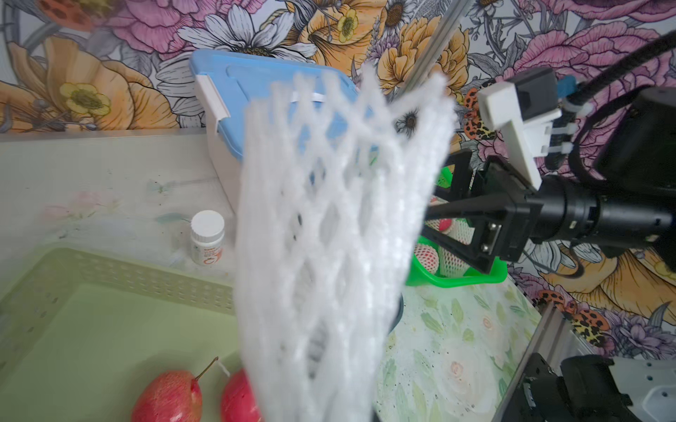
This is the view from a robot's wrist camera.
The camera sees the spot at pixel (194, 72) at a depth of thirty-five centimetres.
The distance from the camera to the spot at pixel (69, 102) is thirty-nine centimetres.
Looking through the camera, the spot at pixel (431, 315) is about forty-eight centimetres away.
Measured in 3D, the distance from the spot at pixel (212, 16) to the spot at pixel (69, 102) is twenty-seven centimetres.
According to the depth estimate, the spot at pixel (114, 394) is twenty-five centimetres from the camera.
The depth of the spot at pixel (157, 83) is forty-five centimetres.
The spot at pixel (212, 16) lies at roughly forty-two centimetres from the camera.
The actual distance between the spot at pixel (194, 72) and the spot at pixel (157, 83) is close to seventeen centimetres.
